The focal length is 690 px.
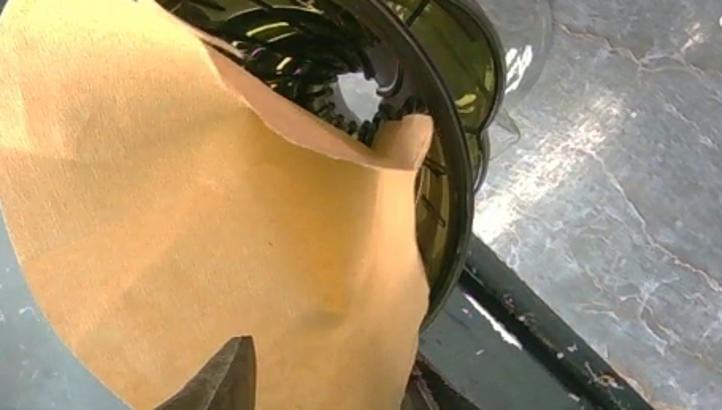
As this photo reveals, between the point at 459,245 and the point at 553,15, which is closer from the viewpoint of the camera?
the point at 459,245

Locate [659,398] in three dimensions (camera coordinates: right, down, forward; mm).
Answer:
(164, 107, 375)

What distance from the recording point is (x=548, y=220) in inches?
14.09

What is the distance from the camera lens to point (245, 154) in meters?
0.162

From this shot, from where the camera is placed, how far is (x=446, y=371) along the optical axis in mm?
412

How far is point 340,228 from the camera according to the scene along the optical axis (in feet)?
0.513

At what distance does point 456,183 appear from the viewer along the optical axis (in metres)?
0.144

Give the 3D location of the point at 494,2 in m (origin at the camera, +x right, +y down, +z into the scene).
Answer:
(0.061, -0.092, 0.328)

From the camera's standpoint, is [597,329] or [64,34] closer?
[64,34]

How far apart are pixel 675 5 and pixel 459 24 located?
0.149 meters

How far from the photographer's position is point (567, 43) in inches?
12.74

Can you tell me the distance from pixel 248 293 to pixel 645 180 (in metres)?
0.239

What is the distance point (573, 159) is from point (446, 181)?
216 mm

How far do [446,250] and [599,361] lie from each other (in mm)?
270

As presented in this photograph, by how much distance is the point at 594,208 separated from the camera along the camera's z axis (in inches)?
13.69

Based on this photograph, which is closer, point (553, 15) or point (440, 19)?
point (440, 19)

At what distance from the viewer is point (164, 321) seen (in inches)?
6.37

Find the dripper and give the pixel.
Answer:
[403, 18]
